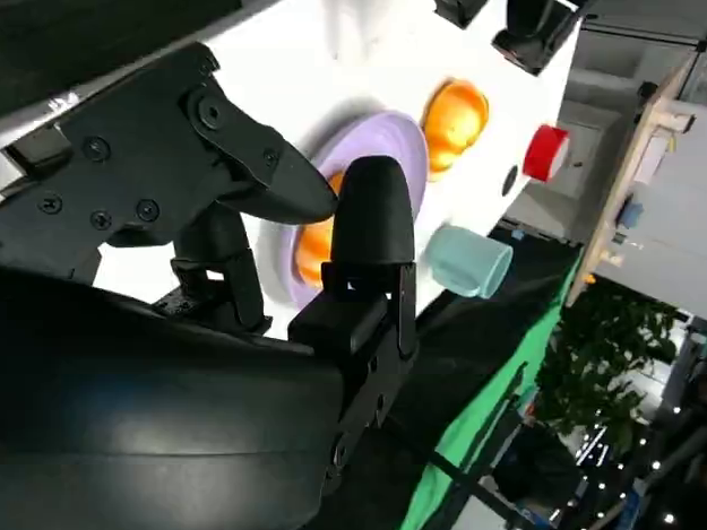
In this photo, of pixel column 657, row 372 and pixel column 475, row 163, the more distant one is pixel column 657, row 372.
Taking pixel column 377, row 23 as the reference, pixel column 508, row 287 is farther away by 78.9 cm.
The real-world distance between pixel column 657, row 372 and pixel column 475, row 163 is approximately 437.7 cm.
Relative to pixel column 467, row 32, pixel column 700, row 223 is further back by 161.4 cm.
